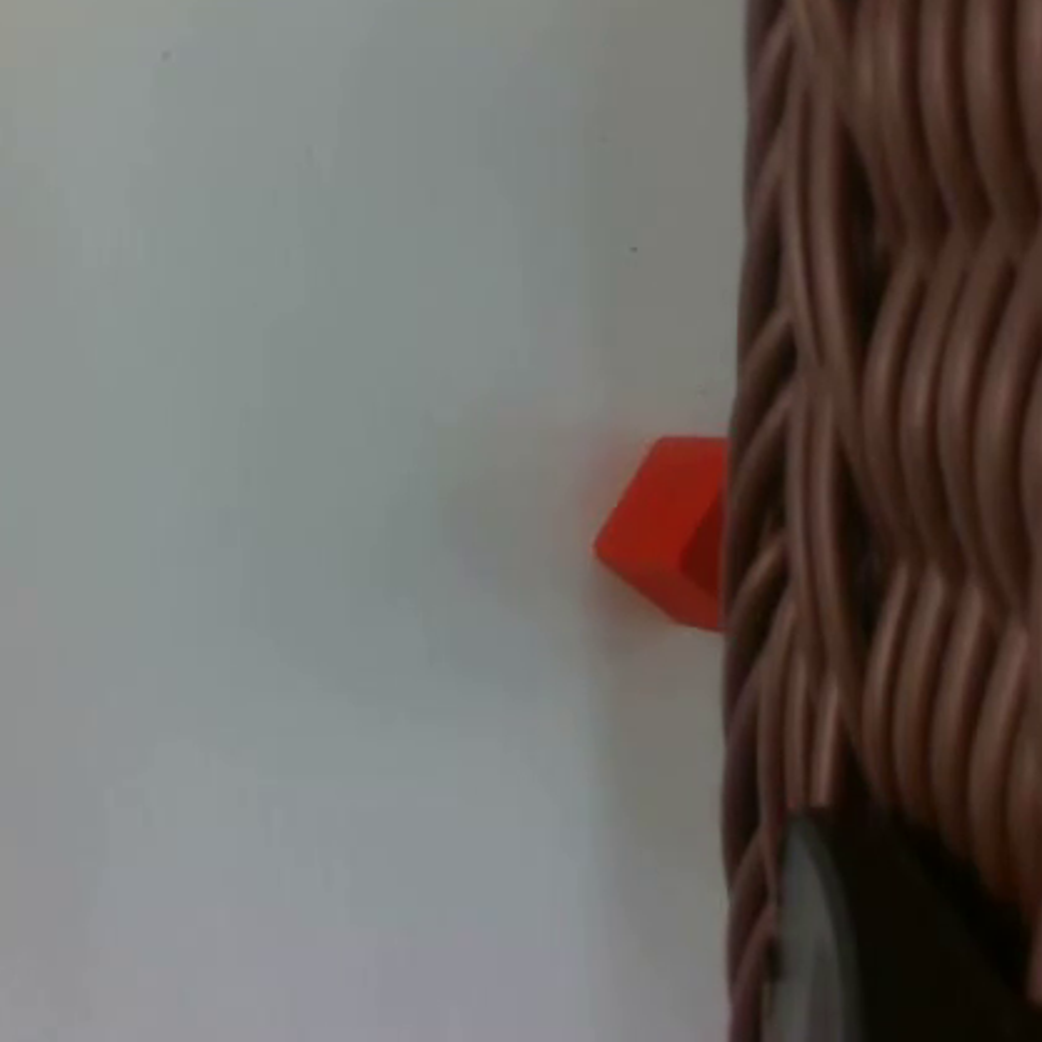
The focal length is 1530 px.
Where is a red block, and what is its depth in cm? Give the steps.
Location: (655, 540)
Edges: (656, 603), (663, 441)
Apparent size = sqrt((663 - 656)^2 + (603 - 441)^2) = 162 px
True size: about 3.4 cm
Depth = focal length * true size / apparent size = 1530 * 3.4 / 162 = 32.1 cm
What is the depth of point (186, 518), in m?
0.29
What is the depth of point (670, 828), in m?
0.33
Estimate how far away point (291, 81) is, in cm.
29.3
